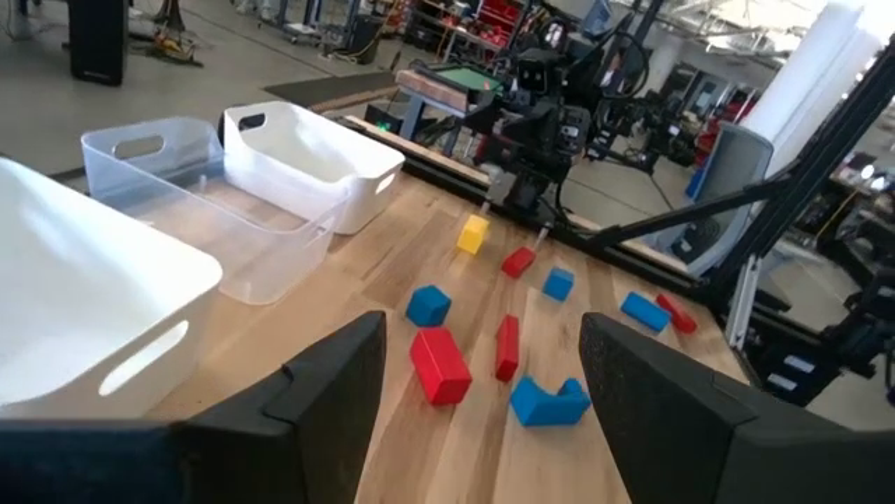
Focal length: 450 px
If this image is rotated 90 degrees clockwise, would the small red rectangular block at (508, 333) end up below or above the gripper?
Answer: below
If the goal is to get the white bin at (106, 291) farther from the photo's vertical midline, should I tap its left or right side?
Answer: right
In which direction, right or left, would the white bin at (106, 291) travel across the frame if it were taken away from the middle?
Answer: left
